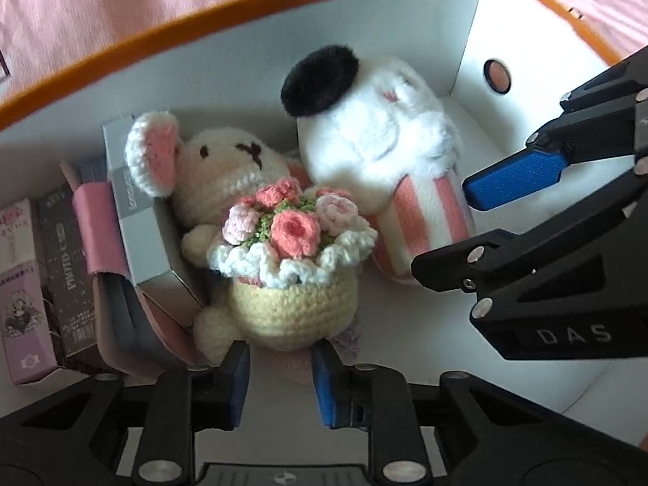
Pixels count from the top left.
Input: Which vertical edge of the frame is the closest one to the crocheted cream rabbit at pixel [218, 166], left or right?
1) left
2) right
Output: 1)
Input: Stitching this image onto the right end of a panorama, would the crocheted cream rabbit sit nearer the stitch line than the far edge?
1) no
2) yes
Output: 2)
